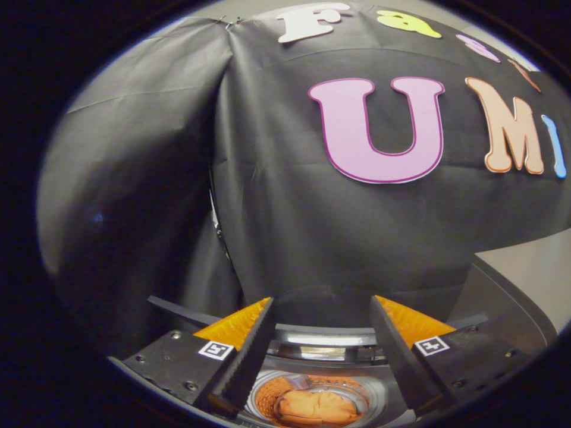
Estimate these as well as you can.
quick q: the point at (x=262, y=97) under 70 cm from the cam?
yes
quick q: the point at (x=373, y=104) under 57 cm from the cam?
yes
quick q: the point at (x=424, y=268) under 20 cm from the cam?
no
